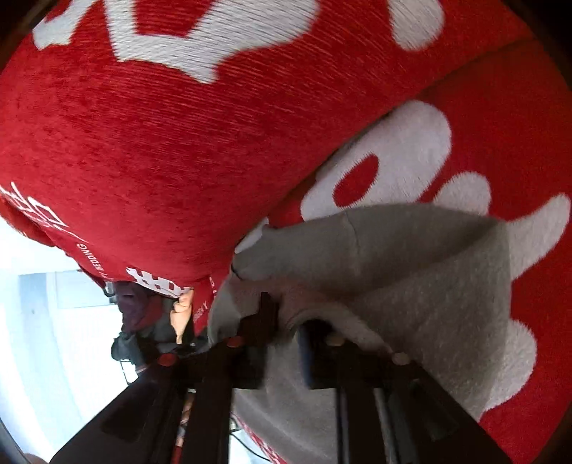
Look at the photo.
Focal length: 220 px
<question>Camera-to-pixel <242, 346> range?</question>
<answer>3.2 in.</answer>
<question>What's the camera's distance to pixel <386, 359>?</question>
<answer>2.8 in.</answer>
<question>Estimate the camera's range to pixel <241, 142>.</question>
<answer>4.0 in.</answer>
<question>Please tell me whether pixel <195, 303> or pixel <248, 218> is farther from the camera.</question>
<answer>Pixel <195, 303>.</answer>
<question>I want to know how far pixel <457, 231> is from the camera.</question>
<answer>3.1 in.</answer>
